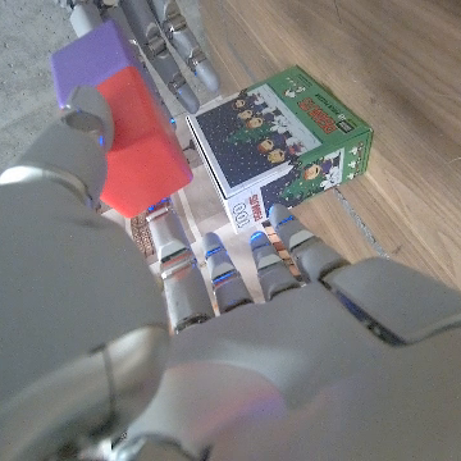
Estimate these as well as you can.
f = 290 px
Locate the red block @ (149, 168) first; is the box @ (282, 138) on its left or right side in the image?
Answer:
right
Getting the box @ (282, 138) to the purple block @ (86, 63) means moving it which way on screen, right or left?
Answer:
left
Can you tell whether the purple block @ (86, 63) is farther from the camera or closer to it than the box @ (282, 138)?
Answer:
closer
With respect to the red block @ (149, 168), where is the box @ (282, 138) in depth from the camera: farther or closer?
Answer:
farther
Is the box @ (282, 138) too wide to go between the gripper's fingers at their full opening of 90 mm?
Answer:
yes
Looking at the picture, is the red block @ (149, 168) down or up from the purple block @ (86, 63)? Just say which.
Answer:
down
